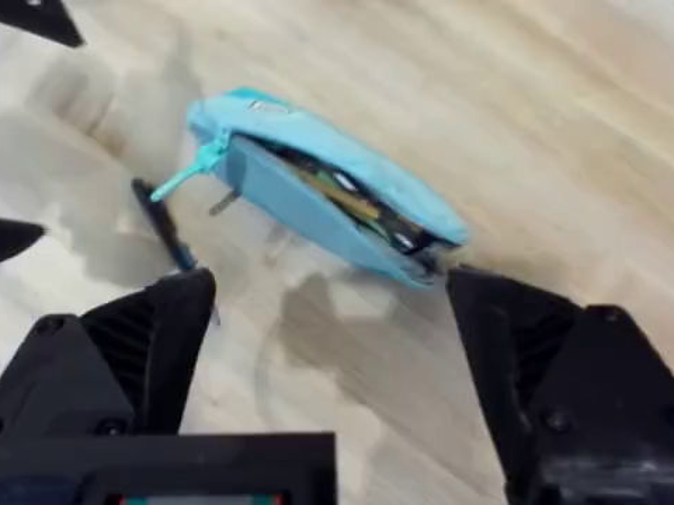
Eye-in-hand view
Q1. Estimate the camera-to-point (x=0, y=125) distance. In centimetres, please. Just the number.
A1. 45.4

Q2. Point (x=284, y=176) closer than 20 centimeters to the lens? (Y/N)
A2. N

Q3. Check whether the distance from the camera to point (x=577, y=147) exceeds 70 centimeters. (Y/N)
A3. N

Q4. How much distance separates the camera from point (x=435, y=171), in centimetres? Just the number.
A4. 44.3

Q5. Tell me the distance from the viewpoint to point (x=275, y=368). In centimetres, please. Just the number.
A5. 43.7

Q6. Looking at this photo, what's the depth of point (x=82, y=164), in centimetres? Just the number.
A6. 45.0

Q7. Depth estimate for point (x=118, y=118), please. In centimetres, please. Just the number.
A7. 45.2

